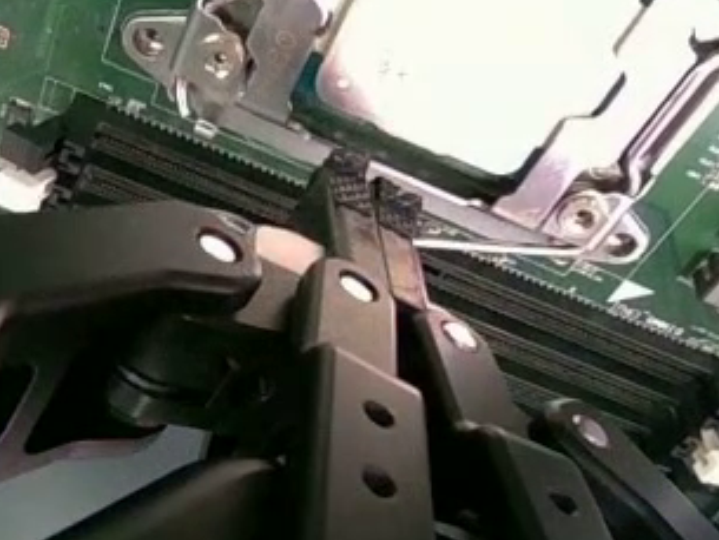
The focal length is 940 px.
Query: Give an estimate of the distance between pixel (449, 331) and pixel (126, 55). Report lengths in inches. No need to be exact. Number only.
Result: 3
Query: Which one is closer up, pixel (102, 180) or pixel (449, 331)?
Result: pixel (449, 331)
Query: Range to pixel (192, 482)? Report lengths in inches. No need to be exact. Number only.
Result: 3
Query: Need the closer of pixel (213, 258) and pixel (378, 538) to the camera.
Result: pixel (378, 538)
